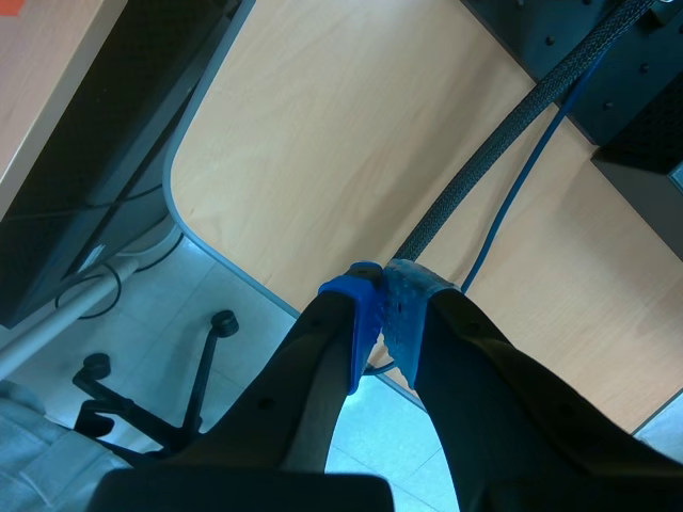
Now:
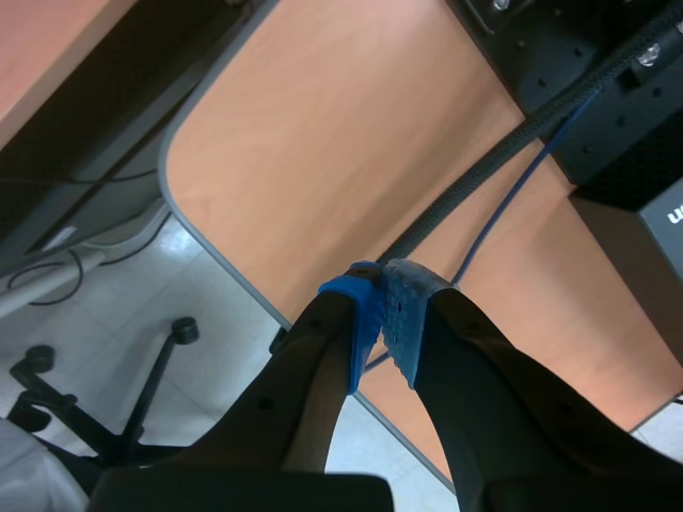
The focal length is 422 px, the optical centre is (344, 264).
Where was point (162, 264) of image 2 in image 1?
[193, 262]
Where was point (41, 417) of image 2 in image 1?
[104, 423]
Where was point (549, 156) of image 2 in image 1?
[565, 118]
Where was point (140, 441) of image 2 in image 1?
[200, 430]
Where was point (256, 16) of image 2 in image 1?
[235, 22]
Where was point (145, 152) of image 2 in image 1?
[153, 167]
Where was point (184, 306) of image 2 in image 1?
[220, 300]
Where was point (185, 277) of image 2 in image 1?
[216, 273]
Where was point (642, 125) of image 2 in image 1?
[669, 68]
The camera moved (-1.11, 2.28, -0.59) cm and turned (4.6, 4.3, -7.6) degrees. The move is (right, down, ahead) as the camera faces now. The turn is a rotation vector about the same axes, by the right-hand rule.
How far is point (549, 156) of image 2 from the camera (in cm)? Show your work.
In image 1: (565, 118)
Lens distortion: small
With the camera's turn undone = (565, 118) rotated by (-4.6, -4.3, 7.6) degrees = (536, 186)
Parallax in y = 186 - 156 = 30 px
Pixels from centre = 186 - 264 = -78 px
Depth = (focal length * move down - pixels from centre * move ahead) / parallax = (422 * 2.28 - (-78) * (-0.59)) / 30 = (962.16 - 46.02) / 30 = 916.14 / 30 = 30.5 cm
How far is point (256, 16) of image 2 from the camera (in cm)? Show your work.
In image 1: (235, 22)
Lens distortion: small
With the camera's turn undone = (235, 22) rotated by (-4.6, -4.3, 7.6) degrees = (236, 47)
Parallax in y = 47 - 16 = 31 px
Pixels from centre = 47 - 264 = -217 px
Depth = (focal length * move down - pixels from centre * move ahead) / parallax = (422 * 2.28 - (-217) * (-0.59)) / 31 = (962.16 - 128.03) / 31 = 834.13 / 31 = 26.9 cm
